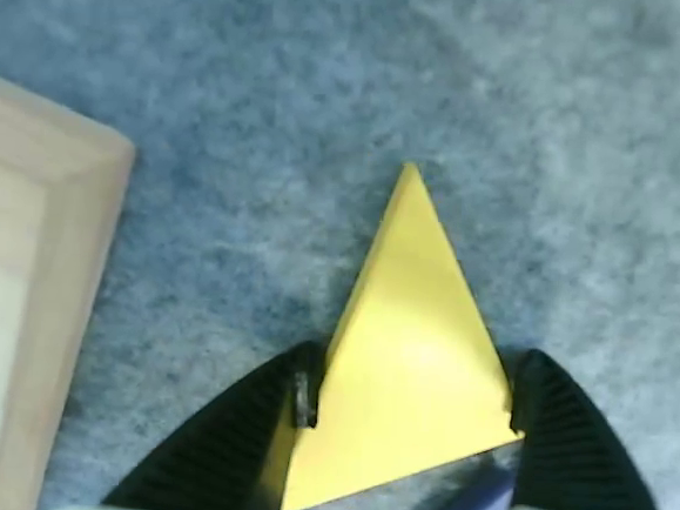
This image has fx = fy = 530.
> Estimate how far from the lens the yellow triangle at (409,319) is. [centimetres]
10.3 cm.
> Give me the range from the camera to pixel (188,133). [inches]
3.9 in.
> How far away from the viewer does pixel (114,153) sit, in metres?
0.095 m.
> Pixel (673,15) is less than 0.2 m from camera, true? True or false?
True.
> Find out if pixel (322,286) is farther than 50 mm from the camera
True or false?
True.
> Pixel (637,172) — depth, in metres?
0.095 m.
